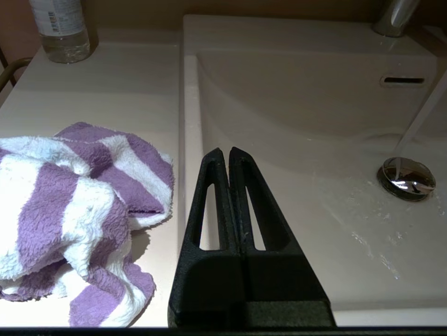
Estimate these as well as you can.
Work out how far the round drain plug at (407, 178) is from the camera's viewpoint. [centimeters] A rough figure will do. Reply in plain English. Roughly 40 cm from the viewpoint.
Could you work out the distance between the purple-and-white striped towel at (27, 215) and the round drain plug at (407, 178) in centimeters? A rough figure will do. Reply in plain English. roughly 41 cm
As seen in the photo, which lies farther from the camera: the surface at (3, 189) or the surface at (409, 172)? Reply in plain English. That would be the surface at (409, 172).
